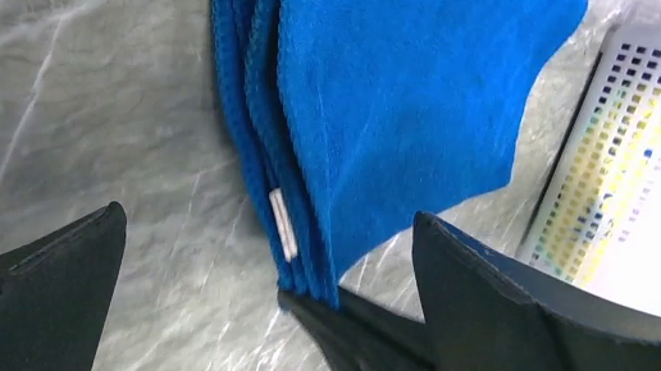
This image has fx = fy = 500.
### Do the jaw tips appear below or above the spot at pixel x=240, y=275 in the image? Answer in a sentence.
The jaw tips appear above the spot at pixel x=240, y=275 in the image.

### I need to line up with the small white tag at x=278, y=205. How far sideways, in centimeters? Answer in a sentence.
I need to move sideways to line up with the small white tag at x=278, y=205, and the move is 0.3 centimeters to the right.

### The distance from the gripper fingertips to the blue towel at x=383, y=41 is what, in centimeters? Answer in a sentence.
The gap from the gripper tips to the blue towel at x=383, y=41 is around 11.8 centimeters.

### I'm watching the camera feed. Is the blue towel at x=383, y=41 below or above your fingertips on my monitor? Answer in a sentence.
The blue towel at x=383, y=41 appears above the fingertips in the 2D image.

